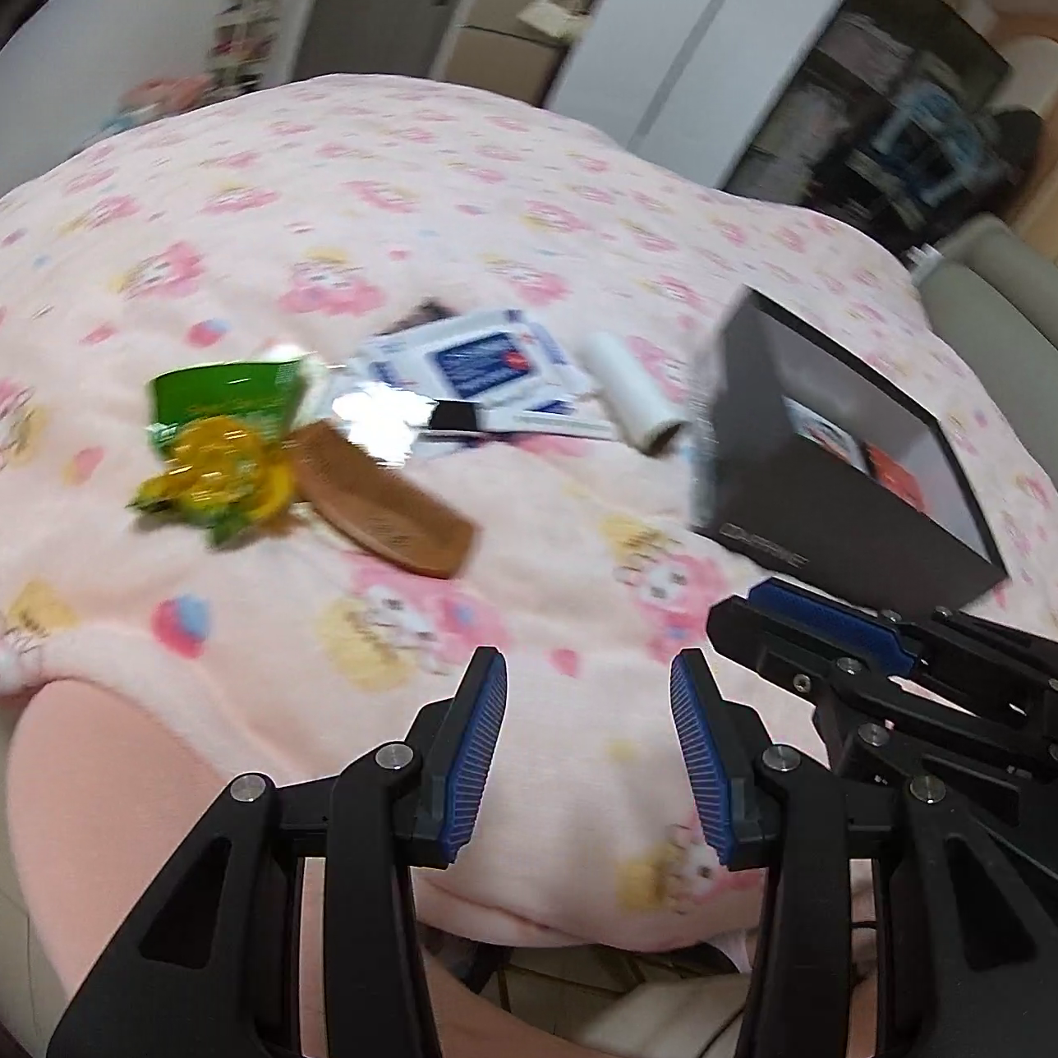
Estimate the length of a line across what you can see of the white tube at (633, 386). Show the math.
Real span ≈ 4.0 cm
Edge pixels: (609, 408), (648, 373)
Apparent span = √((648 − 609)² + (408 − 373)²) = 52 px
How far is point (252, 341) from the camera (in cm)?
26.6
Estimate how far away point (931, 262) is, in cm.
112.3
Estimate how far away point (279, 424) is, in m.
0.223
